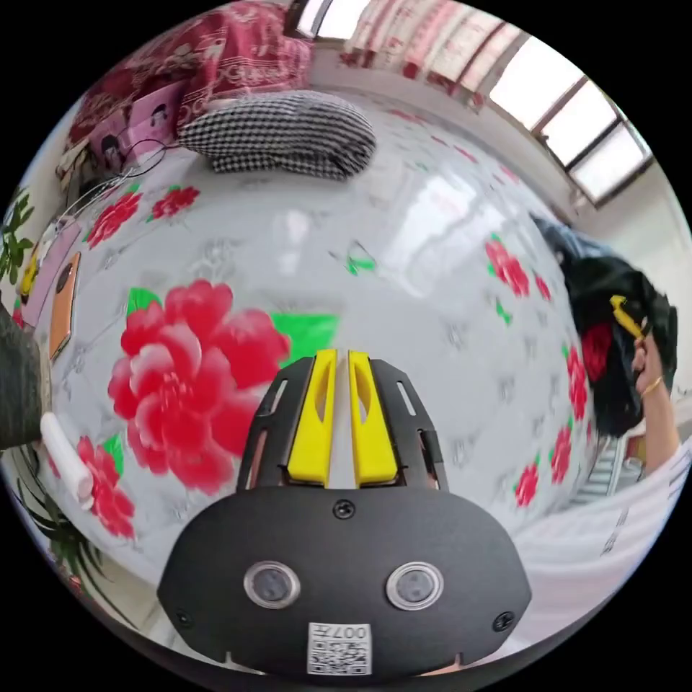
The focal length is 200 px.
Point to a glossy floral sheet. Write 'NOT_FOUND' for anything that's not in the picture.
column 404, row 238
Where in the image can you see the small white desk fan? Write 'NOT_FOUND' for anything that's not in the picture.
NOT_FOUND
